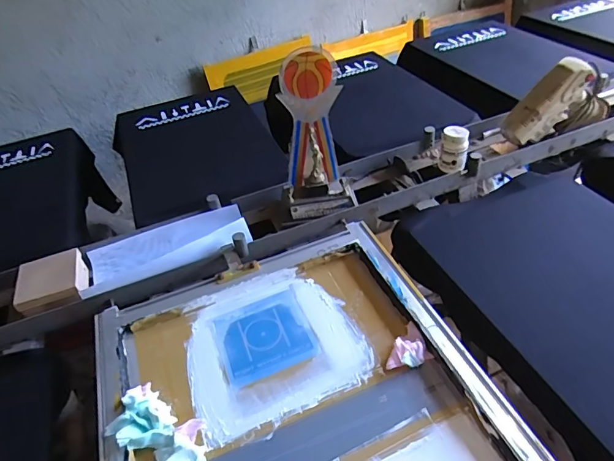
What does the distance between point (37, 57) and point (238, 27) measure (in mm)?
949

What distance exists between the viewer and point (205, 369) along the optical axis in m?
0.704

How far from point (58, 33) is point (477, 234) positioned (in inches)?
81.68

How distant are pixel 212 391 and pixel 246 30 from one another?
2.038m

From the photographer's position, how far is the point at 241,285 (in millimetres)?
812

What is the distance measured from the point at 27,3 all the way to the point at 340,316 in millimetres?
2077

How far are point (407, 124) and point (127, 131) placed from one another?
97.1 cm

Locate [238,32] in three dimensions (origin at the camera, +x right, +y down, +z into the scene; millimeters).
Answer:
(-351, -1020, 2235)

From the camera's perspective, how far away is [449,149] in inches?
40.92

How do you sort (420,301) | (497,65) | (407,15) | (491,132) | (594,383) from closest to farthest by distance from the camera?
(594,383), (420,301), (491,132), (497,65), (407,15)

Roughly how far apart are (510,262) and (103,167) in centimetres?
209.1

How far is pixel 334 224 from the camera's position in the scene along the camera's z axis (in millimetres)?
938

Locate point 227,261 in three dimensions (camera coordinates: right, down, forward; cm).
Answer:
(-15.6, 6.1, 85.2)

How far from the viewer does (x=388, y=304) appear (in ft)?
2.510

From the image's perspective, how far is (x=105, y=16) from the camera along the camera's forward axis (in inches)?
79.42

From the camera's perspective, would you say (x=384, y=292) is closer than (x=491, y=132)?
Yes

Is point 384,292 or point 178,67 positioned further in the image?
point 178,67

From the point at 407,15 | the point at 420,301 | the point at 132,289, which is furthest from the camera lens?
the point at 407,15

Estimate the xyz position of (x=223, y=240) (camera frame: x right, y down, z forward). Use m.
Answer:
(-0.171, 0.019, 0.888)

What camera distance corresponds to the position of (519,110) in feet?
3.587

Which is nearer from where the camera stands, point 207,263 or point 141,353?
point 141,353

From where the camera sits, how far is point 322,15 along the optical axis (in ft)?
7.781

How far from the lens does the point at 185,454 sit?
1.917 ft
